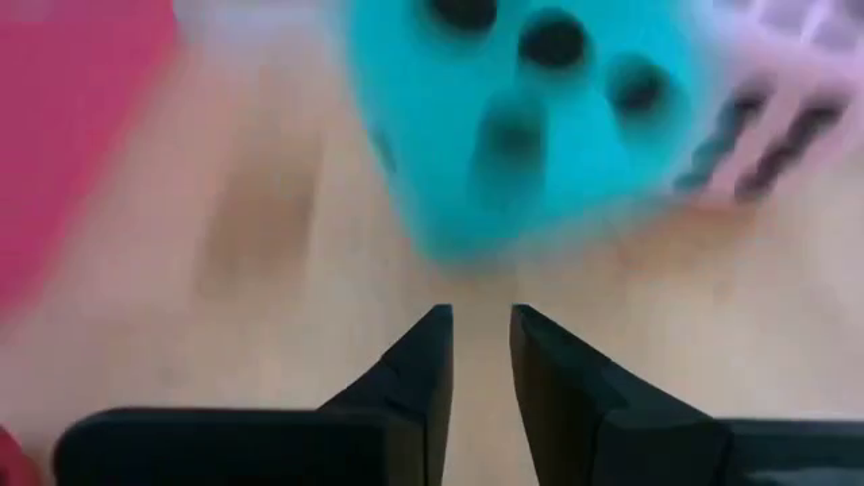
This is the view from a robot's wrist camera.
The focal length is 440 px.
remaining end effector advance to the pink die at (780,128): 3.4 in
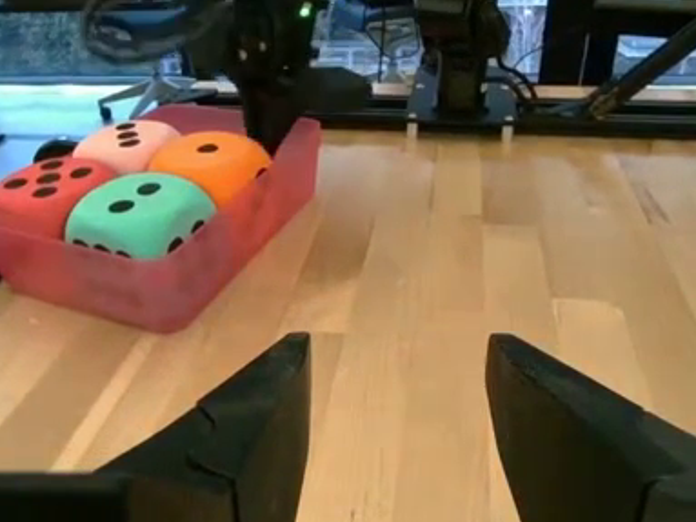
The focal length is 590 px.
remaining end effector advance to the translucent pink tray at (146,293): 10.1 in
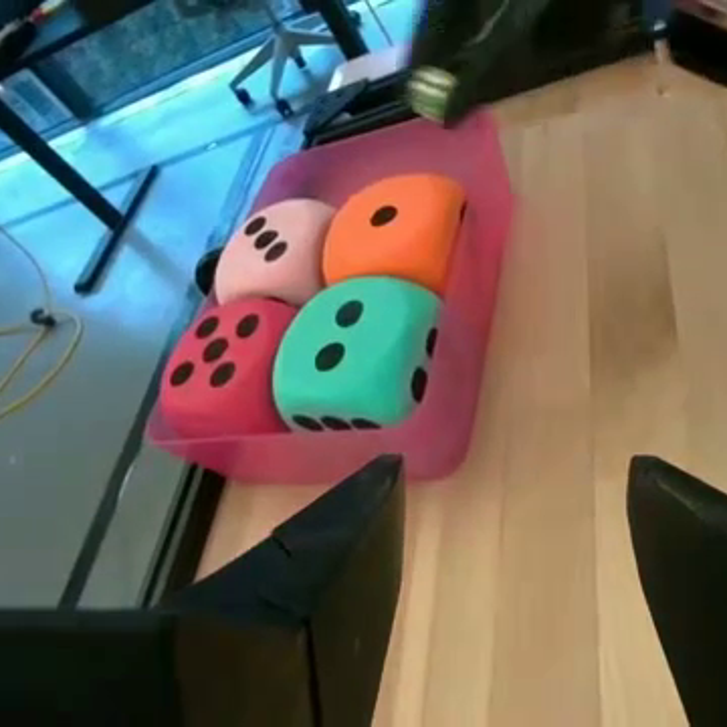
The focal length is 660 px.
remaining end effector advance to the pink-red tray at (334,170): 15.7 in
